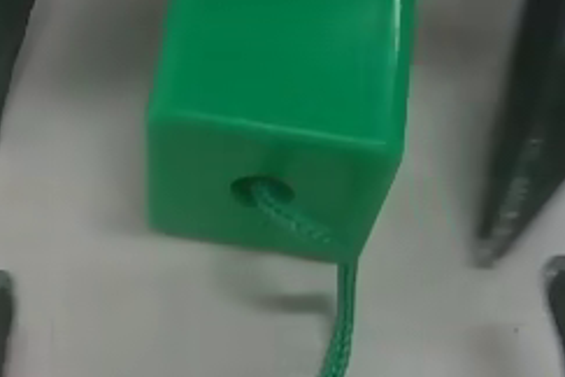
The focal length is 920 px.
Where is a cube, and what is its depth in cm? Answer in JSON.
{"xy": [280, 84], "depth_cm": 10.0}
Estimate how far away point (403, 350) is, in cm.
11.4
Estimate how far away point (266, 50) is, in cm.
10.2
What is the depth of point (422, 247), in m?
0.121
